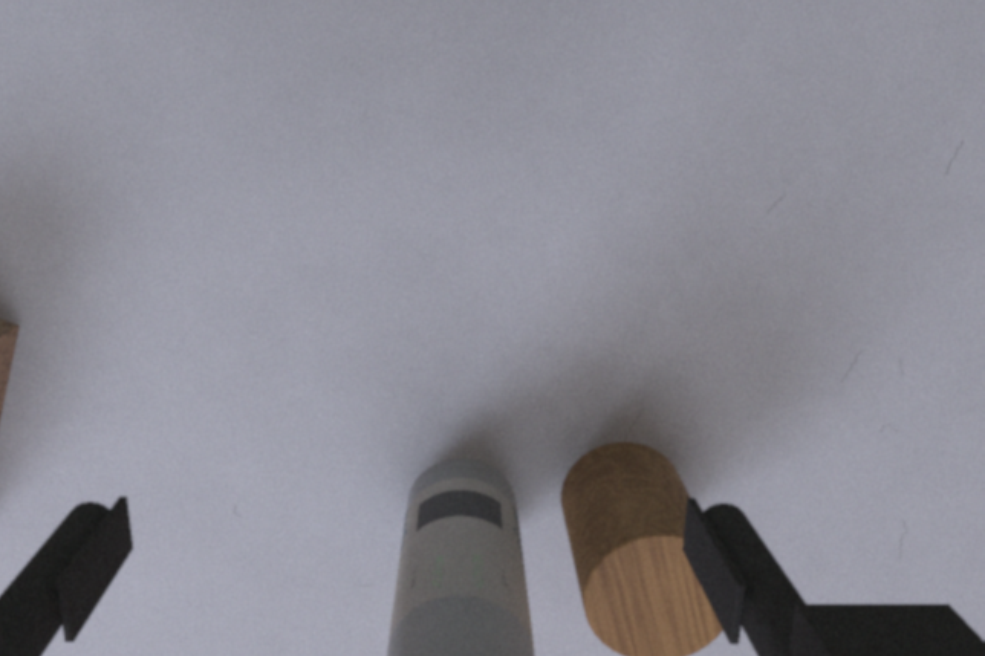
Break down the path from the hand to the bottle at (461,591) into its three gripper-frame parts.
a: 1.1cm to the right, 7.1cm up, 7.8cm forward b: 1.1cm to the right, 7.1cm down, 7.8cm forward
b
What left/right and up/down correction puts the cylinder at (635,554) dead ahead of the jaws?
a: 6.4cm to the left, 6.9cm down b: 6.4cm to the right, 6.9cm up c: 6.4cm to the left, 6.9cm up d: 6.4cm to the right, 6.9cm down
d
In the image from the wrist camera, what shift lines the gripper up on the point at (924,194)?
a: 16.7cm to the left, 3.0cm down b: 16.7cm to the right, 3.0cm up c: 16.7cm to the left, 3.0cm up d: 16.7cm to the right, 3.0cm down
b
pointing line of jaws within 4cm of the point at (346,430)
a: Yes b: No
b
